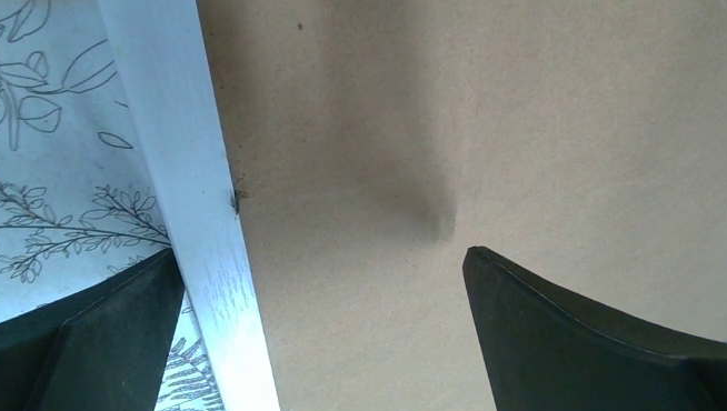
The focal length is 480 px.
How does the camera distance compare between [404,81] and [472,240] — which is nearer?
[404,81]

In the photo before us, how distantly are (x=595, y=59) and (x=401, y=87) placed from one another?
0.075 meters

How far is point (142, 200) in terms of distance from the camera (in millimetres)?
134

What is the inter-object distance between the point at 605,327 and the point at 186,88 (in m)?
0.104

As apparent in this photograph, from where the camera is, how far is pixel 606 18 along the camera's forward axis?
0.538ft

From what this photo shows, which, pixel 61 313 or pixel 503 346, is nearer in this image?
pixel 61 313

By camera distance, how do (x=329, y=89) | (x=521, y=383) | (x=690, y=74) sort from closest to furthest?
1. (x=521, y=383)
2. (x=329, y=89)
3. (x=690, y=74)

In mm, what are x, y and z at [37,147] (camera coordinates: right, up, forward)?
(-82, 15, 114)

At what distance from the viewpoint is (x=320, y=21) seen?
0.127 metres

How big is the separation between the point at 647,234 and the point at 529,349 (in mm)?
165

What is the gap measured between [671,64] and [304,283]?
0.162 metres

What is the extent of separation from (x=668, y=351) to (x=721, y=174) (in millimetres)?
214

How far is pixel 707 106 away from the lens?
207 mm

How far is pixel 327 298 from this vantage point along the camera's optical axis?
0.576 ft

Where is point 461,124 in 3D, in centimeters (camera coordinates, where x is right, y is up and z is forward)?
(3.3, 2.7, 16.1)

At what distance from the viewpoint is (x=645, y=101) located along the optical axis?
0.625 ft

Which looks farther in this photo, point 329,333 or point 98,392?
point 329,333

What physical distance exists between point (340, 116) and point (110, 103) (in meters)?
0.063

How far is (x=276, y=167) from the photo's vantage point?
0.142 metres

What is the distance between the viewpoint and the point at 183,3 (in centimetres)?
10.6

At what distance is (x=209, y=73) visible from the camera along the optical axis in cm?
11.6

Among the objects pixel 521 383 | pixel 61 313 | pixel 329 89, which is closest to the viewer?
pixel 61 313

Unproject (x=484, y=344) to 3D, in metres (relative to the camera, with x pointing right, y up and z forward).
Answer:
(0.033, -0.038, 0.134)
